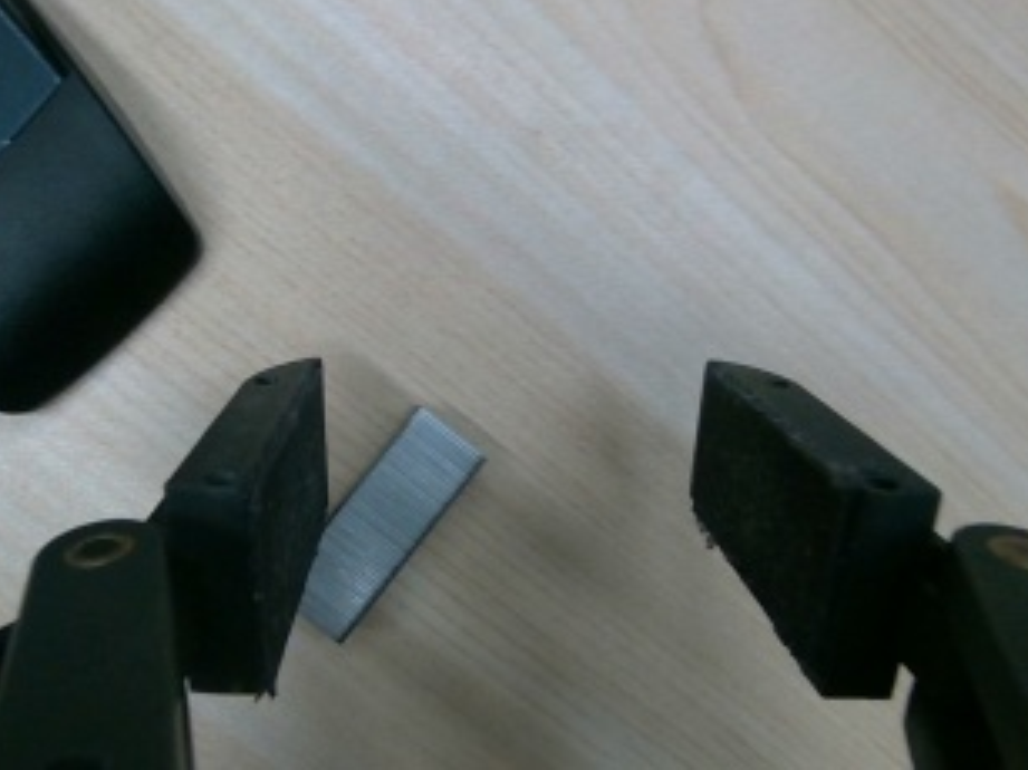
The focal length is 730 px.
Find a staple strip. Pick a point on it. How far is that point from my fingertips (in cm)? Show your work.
Where the fingertips would meet: at (505, 410), depth ≈ 11.2 cm
Staple strip: at (393, 520), depth ≈ 11.2 cm
Forward = object depth - fingertip depth = 11.2 - 11.2 = 0.0 cm
Right of the fingertips ≈ -1.7 cm
Down from the fingertips ≈ 1.7 cm
Straight-line distance = √(forward² + right² + down²) = √(0.0² + (-1.7)² + 1.7²) = 2.4 cm
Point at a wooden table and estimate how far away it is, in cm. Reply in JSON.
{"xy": [775, 169], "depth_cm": 12.3}
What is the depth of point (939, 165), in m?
0.126
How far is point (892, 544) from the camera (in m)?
0.066
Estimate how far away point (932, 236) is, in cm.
12.5
